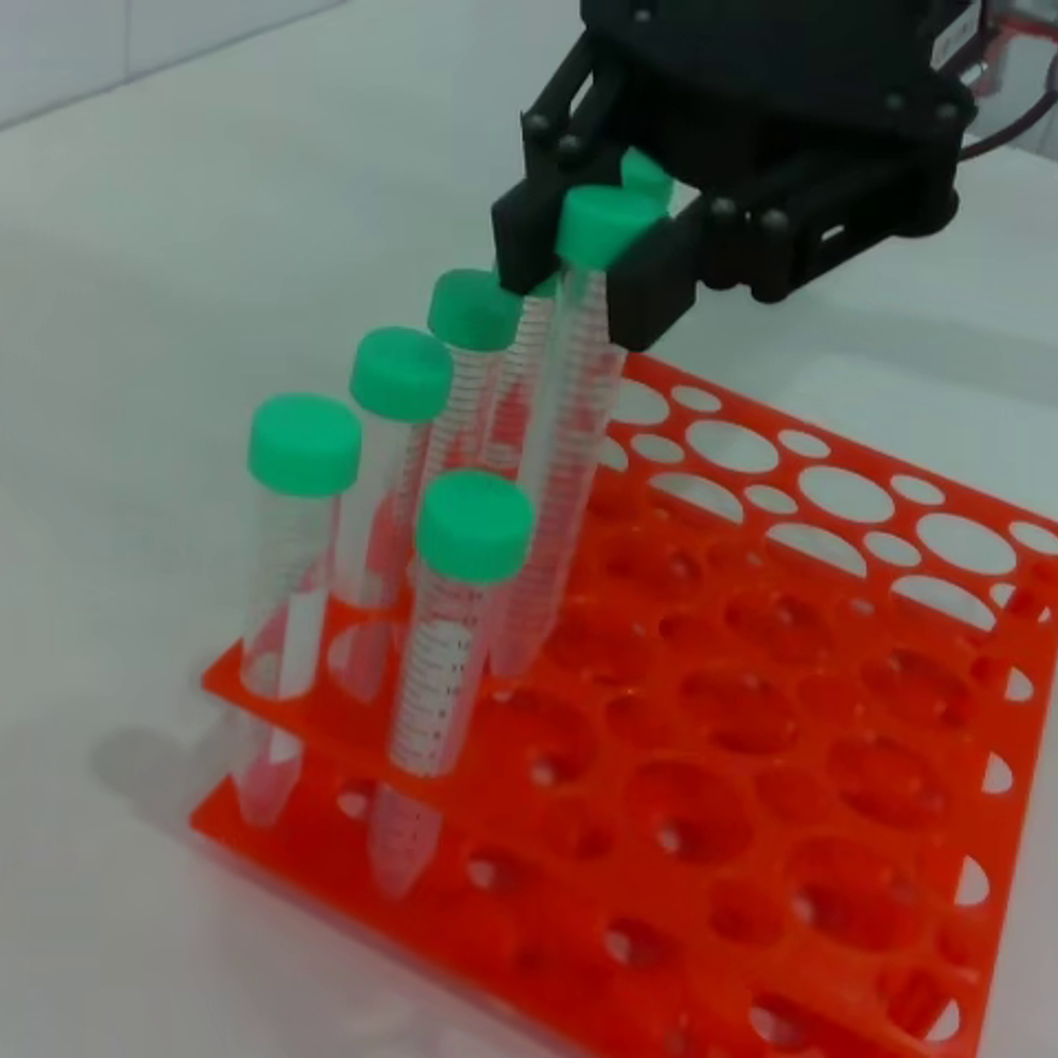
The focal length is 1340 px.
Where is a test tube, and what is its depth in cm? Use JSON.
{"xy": [602, 219], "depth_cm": 27.8}
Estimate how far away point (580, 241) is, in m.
0.281
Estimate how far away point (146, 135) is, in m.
0.605
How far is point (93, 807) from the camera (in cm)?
31.8
